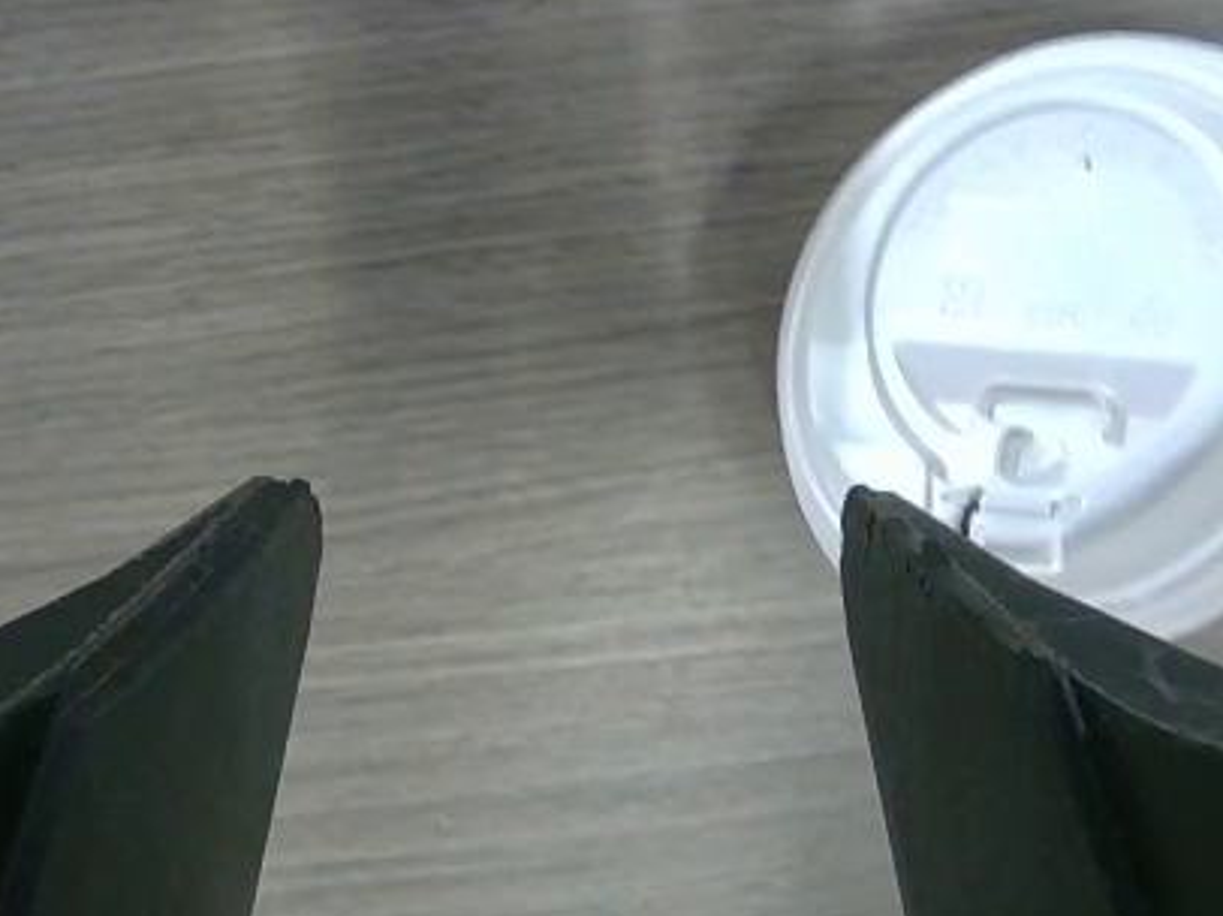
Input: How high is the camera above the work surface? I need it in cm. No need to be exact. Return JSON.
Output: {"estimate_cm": 17}
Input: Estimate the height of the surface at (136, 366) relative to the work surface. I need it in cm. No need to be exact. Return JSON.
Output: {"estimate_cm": 0}
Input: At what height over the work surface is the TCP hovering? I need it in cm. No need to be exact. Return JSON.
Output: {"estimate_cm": 4}
